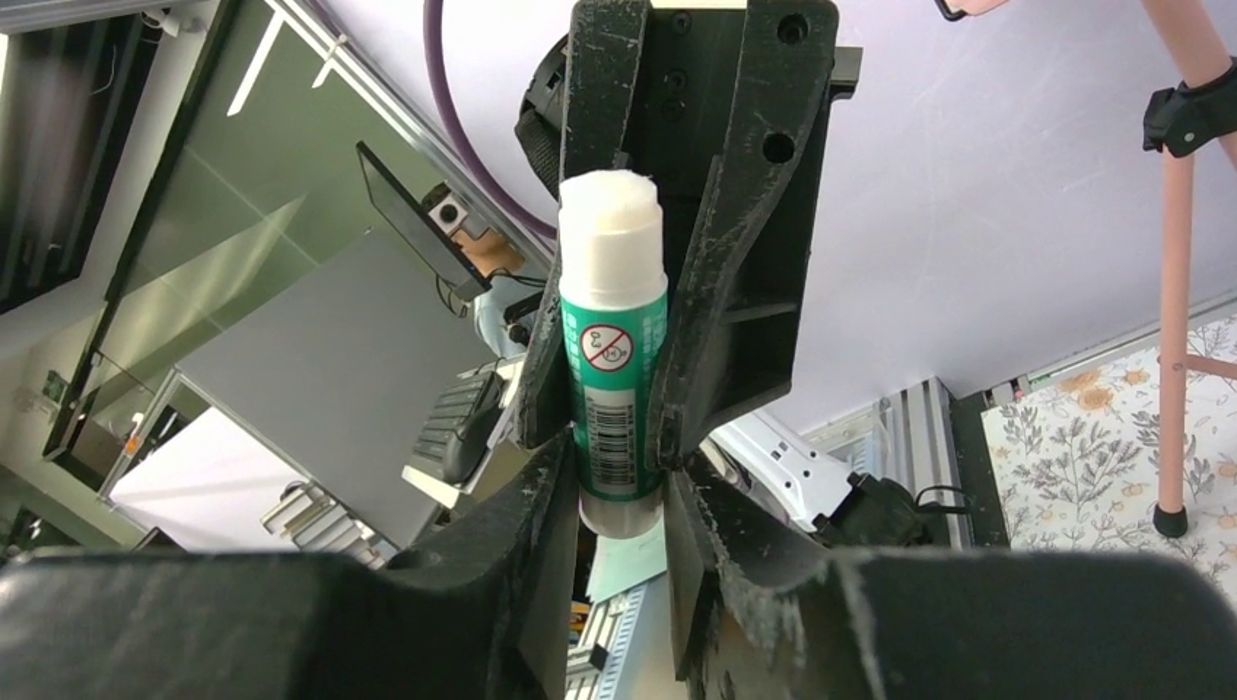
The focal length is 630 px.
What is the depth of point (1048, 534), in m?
0.55
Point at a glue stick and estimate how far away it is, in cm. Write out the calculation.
Position in the image: (611, 283)
Edges: (568, 354), (657, 354)
Apparent size = 657 − 568 = 89 px
Physical size ≈ 1.6 cm
Depth = focal length × physical size / apparent size = 630 × 1.6 / 89 = 11.3 cm
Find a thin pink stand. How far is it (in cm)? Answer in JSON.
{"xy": [1192, 35], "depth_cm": 32.4}
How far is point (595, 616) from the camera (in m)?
0.97
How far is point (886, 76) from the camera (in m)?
0.63
